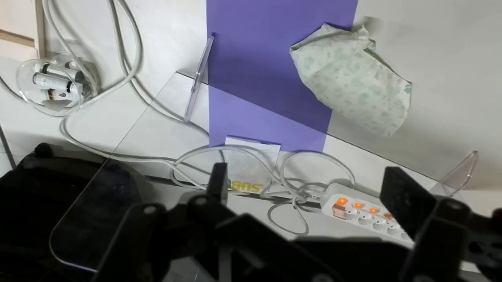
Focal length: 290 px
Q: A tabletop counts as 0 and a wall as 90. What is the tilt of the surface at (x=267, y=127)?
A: 1 degree.
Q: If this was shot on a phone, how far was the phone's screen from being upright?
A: 57 degrees.
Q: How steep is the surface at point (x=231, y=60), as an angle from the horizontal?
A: 1 degree.
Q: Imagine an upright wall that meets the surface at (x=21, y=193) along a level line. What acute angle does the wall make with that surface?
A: 14 degrees.
